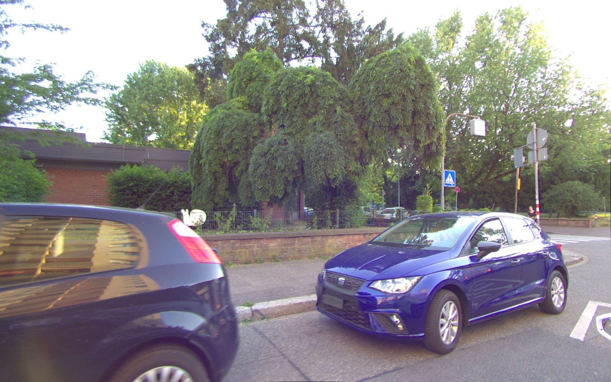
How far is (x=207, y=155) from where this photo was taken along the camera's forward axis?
9050mm

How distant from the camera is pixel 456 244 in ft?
11.9

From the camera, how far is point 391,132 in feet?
27.1

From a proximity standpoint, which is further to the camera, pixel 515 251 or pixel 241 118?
pixel 241 118

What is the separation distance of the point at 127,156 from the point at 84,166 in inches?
80.4

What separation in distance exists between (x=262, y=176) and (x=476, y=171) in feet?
107

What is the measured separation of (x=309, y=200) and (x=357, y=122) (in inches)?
146

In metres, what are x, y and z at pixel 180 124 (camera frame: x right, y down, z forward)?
(-17.18, -8.90, 42.25)

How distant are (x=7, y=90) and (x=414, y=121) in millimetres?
9980

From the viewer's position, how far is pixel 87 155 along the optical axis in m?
13.7

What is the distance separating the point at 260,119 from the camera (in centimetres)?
948

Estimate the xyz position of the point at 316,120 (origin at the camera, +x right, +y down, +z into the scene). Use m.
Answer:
(0.24, -1.87, 8.42)

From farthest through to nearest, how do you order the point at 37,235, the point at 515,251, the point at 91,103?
the point at 91,103
the point at 515,251
the point at 37,235

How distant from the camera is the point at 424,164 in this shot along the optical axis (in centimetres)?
931

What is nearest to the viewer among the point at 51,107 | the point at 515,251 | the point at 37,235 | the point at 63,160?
the point at 37,235

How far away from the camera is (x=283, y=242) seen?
7.60 m

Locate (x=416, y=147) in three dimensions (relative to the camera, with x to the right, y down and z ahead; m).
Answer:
(3.25, -1.32, 9.36)

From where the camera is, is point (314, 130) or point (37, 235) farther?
point (314, 130)

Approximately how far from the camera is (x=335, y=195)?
10.5 meters

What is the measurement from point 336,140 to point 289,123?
143 centimetres

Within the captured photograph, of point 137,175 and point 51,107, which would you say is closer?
point 51,107

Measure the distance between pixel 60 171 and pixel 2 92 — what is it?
7.79 metres

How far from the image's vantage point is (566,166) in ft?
93.1
